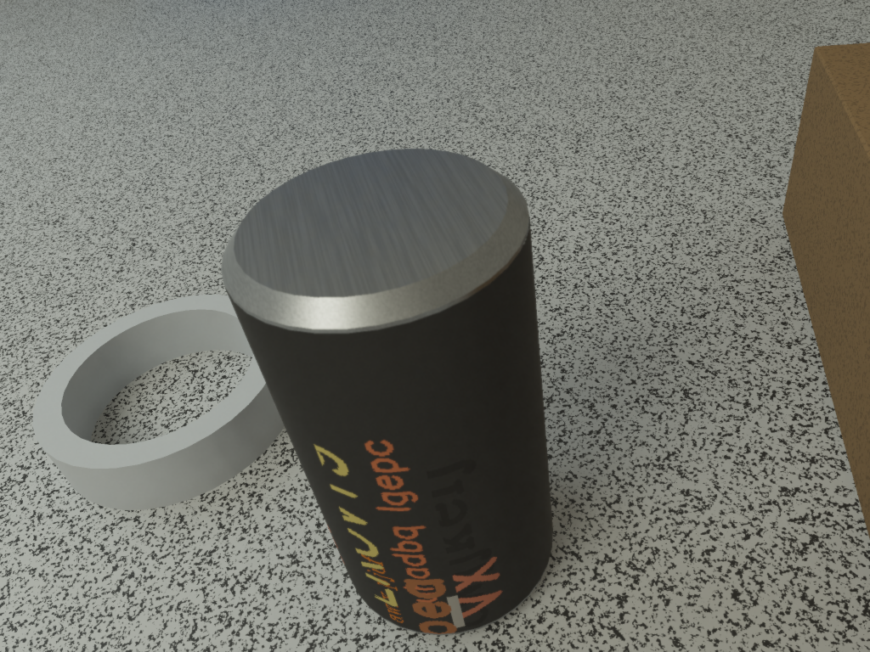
In camera coordinates, the can at (407, 375) has a depth of 131 millimeters.
Between the point at (178, 299) and the point at (384, 143), the one that comes first in depth is the point at (178, 299).
From the viewpoint of this photo, the point at (646, 484) is 227 millimeters away.
From the viewpoint of this photo, the point at (507, 347) is 141 millimeters away.
The range from the camera to the point at (511, 275) is 133 millimeters.
Between the point at (230, 222) and the point at (749, 334), the object deeper in the scene is the point at (230, 222).
The point at (384, 143) lies at a distance from the can at (407, 375) of about 356 millimeters.
